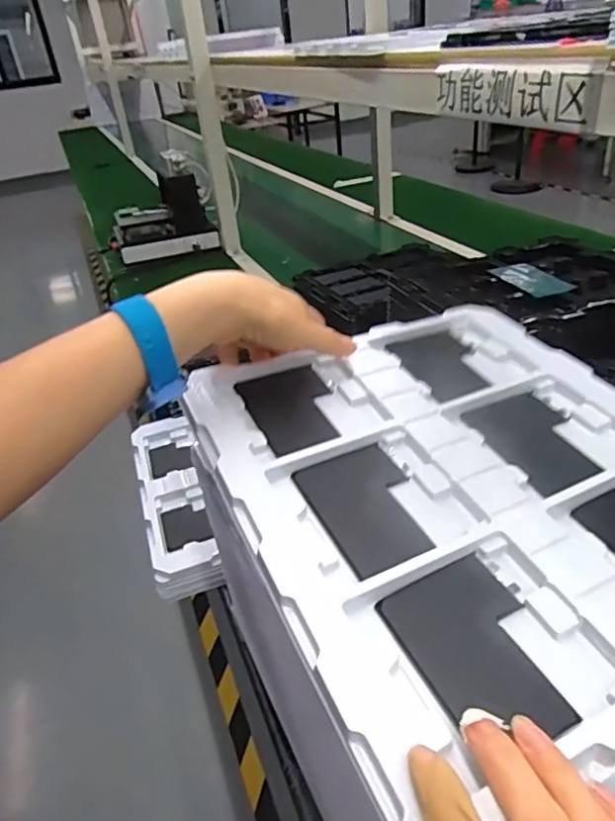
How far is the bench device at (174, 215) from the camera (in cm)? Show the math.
Edge pixels: (163, 152), (182, 256)
Real size ≈ 27.2 cm
Apparent size = √((182 − 163)² + (256 − 152)²) = 106 px
Focal length ≈ 580 px
Depth = focal length × real size / apparent size = 580 × 27.2 / 106 = 148.8 cm
